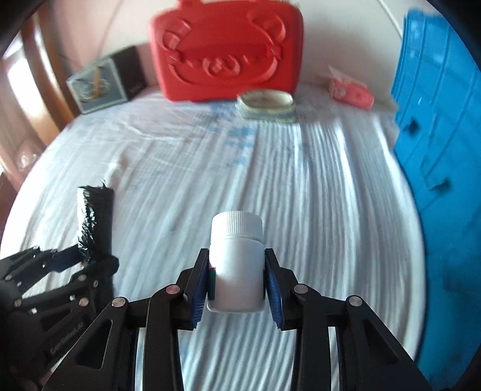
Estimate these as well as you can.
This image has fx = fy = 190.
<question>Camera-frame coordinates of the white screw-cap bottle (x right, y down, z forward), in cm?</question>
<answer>(0.0, 2.0, 10.0)</answer>
